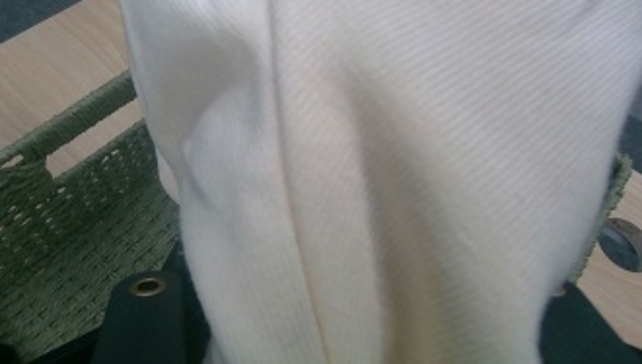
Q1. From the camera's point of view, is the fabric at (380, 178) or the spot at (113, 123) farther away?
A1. the spot at (113, 123)

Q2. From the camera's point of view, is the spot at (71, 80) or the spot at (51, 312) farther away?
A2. the spot at (71, 80)

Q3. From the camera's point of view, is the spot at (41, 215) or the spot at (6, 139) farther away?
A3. the spot at (6, 139)

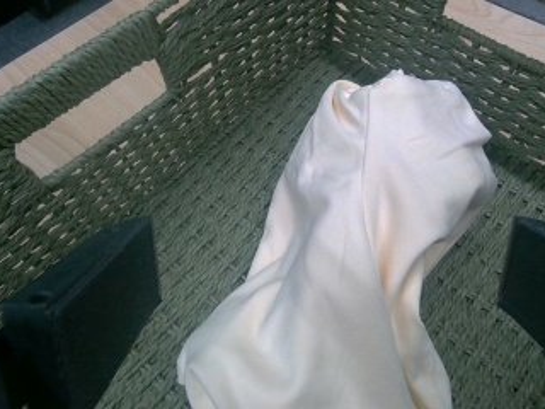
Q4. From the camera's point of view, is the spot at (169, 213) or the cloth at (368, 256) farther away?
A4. the spot at (169, 213)

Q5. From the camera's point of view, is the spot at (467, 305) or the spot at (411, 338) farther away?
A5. the spot at (467, 305)

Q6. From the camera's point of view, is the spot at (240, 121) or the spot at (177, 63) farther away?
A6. the spot at (240, 121)

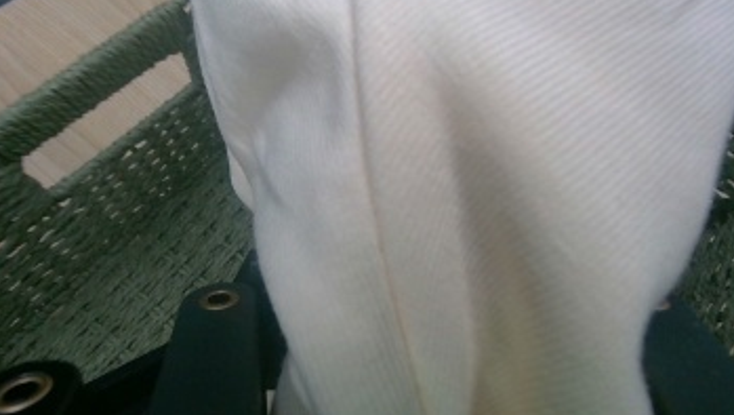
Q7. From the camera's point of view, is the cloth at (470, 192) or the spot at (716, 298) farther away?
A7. the spot at (716, 298)

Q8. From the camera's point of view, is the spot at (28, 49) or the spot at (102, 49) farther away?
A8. the spot at (28, 49)

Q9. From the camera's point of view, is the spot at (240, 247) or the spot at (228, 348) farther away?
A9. the spot at (240, 247)

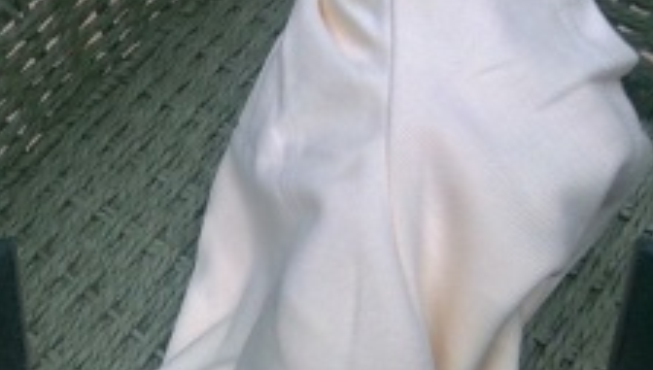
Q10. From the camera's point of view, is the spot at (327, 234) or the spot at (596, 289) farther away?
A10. the spot at (596, 289)

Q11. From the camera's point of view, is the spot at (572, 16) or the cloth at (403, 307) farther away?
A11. the spot at (572, 16)

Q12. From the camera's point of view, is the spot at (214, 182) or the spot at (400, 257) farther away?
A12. the spot at (214, 182)

